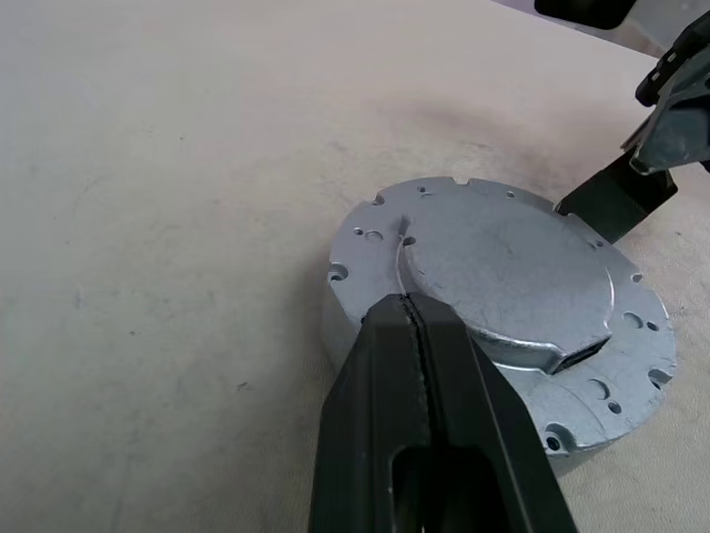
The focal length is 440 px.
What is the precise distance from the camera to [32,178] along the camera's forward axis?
0.162 metres

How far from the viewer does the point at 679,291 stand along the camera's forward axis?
17.2 cm

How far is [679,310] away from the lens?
0.542 feet

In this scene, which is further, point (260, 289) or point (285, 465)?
point (260, 289)

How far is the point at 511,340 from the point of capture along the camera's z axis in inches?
4.09

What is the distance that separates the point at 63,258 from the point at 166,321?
0.144 feet

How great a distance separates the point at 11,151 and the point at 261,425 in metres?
0.155

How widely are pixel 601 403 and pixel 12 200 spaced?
0.636 feet

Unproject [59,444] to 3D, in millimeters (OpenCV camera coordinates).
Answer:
(-68, 40, 99)

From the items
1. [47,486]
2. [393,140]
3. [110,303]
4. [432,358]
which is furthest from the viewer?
[393,140]

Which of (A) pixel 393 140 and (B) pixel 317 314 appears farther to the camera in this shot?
(A) pixel 393 140

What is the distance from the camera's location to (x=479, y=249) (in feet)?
0.413

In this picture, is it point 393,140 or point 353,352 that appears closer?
point 353,352

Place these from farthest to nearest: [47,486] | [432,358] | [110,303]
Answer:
1. [110,303]
2. [47,486]
3. [432,358]

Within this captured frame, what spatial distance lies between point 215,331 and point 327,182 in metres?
0.087

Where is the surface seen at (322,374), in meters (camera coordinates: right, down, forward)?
(-0.010, 0.030, 0.122)

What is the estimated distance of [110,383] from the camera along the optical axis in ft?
0.364

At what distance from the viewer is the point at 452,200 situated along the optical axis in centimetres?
14.3

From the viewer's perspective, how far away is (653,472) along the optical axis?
11.7 cm

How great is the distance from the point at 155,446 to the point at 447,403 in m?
0.076

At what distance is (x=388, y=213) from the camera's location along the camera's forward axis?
0.451 feet

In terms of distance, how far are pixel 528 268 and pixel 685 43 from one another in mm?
114

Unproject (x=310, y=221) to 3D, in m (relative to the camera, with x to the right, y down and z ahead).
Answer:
(-0.018, -0.018, 0.168)
